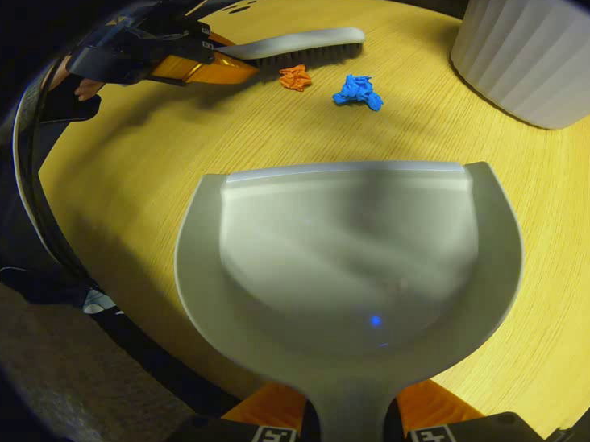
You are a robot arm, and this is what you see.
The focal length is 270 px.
distance camera the spot at pixel x=284, y=144
A rough figure will do.
Answer: 22 centimetres
How far away does the spot at pixel x=518, y=170 sit from the point where this was shot? A rough figure will do.
Answer: 17 centimetres
Which sits further from the lens, the spot at pixel x=318, y=406 or the spot at pixel x=507, y=90?
Answer: The spot at pixel x=507, y=90
Depth reading at the spot at pixel x=349, y=310? A rough figure will do.
Answer: 14 centimetres
